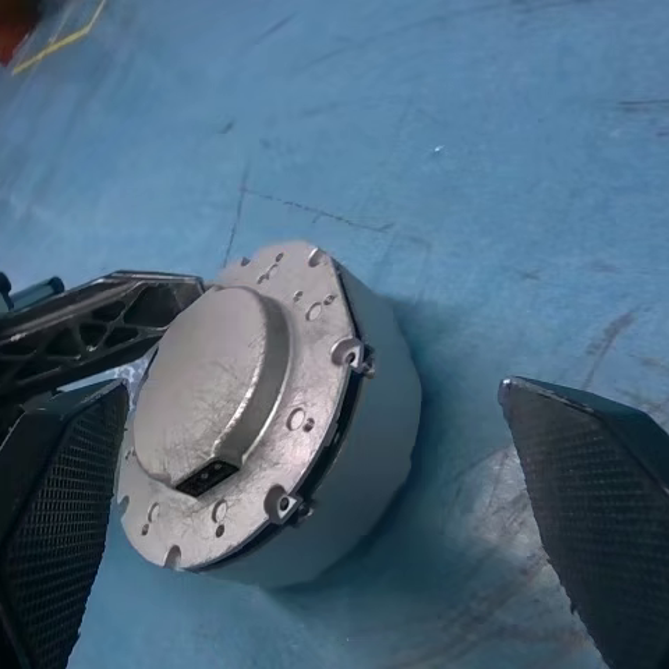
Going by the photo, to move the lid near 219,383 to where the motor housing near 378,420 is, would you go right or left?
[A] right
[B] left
A
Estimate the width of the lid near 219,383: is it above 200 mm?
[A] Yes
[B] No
B
